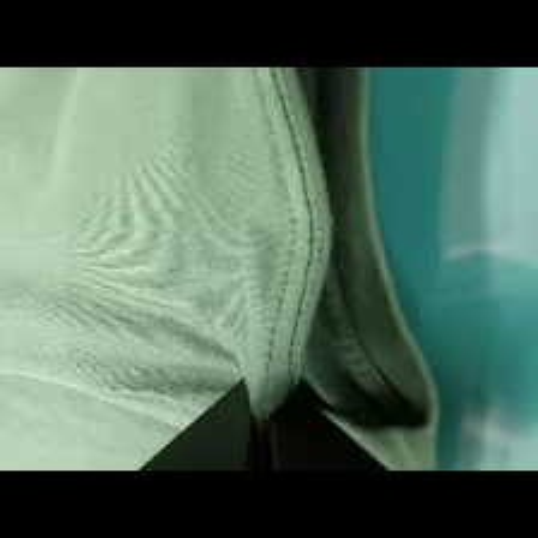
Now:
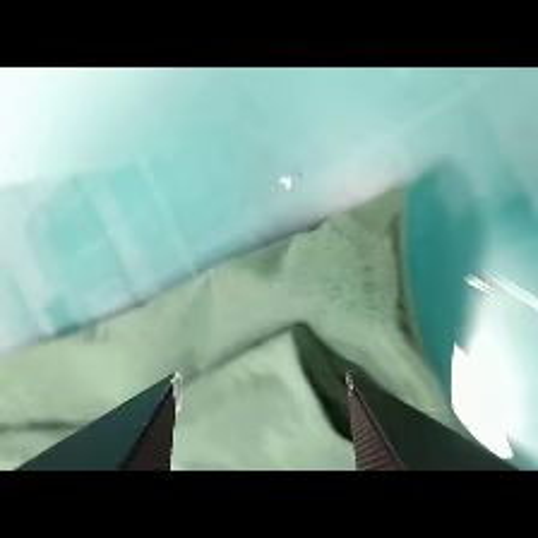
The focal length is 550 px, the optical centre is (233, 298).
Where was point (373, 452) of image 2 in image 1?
on the gripper
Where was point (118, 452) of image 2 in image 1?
on the gripper
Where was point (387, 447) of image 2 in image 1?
on the gripper
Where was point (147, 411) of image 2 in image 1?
on the gripper
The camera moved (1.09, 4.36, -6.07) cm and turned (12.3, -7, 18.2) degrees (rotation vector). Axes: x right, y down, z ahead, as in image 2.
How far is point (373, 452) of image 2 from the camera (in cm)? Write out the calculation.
Match in image 1: it moves with the camera, so can't triangulate
Depth by eye: about 16.6 cm
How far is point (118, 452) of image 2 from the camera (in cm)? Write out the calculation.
Match in image 1: it moves with the camera, so can't triangulate
Depth by eye: about 13.9 cm
